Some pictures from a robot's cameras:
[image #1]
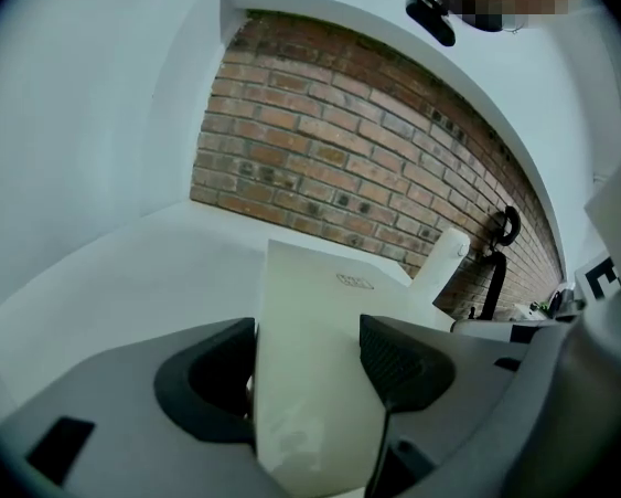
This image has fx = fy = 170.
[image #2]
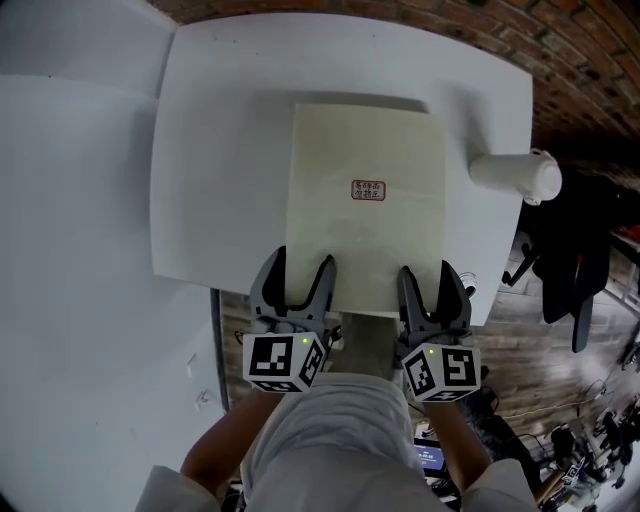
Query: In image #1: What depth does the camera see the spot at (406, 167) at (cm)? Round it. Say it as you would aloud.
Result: Fifty-one centimetres
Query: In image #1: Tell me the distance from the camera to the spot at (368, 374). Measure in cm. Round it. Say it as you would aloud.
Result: Eight centimetres
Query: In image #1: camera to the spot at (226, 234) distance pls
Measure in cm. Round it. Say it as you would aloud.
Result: Forty-two centimetres
